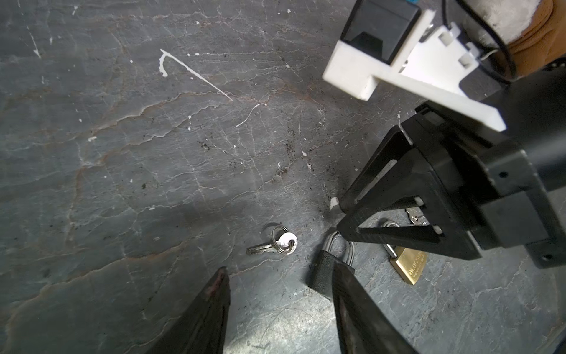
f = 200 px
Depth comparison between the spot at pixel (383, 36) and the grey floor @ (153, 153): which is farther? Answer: Of the spot at pixel (383, 36) and the grey floor @ (153, 153), the one farther from the camera is the grey floor @ (153, 153).
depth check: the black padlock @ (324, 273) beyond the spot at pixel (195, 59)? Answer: no
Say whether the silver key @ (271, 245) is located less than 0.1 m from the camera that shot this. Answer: no
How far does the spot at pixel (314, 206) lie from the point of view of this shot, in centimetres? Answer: The spot at pixel (314, 206) lies at roughly 17.7 cm from the camera.
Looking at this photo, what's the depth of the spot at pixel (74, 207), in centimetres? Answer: The estimated depth of the spot at pixel (74, 207) from the camera is 12.0 cm.
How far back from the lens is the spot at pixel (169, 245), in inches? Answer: The spot at pixel (169, 245) has a depth from the camera of 5.2 in.
